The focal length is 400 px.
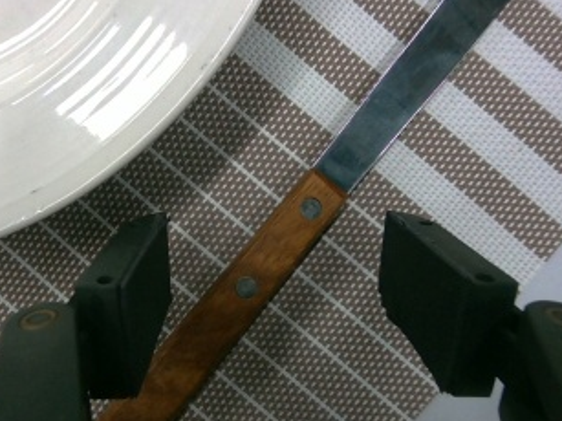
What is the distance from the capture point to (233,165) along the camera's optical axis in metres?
0.118

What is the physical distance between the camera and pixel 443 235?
0.279ft

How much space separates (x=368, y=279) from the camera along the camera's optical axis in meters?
0.121

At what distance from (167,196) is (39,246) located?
0.139ft

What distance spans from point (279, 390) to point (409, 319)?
54 millimetres

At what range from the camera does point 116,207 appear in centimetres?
11.6

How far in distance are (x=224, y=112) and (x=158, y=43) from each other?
0.032 m

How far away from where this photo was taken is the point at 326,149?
11.5 cm

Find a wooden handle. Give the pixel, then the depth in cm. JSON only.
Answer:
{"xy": [251, 282], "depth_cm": 10.9}

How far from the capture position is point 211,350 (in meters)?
0.108

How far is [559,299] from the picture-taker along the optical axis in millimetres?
125

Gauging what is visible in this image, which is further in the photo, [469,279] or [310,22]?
[310,22]

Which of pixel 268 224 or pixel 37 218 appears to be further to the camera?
pixel 268 224

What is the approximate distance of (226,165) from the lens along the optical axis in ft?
0.388

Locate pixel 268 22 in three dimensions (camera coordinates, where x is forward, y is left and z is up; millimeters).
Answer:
(118, 4, 56)

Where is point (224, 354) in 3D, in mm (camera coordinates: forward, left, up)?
(111, 16, -40)

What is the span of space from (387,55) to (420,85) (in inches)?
0.52

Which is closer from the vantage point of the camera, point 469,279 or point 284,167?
point 469,279
